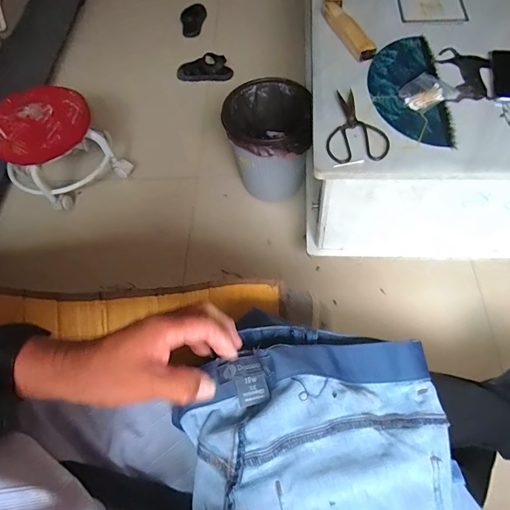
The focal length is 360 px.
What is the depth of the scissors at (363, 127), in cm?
71.5
